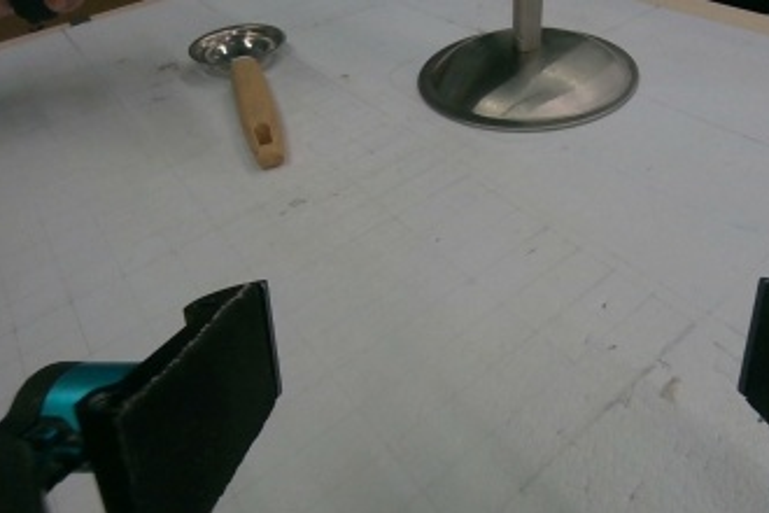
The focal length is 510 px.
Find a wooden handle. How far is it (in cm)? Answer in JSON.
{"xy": [252, 94], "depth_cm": 32.2}
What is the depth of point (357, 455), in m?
0.171
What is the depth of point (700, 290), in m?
0.207
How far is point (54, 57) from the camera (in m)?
0.439
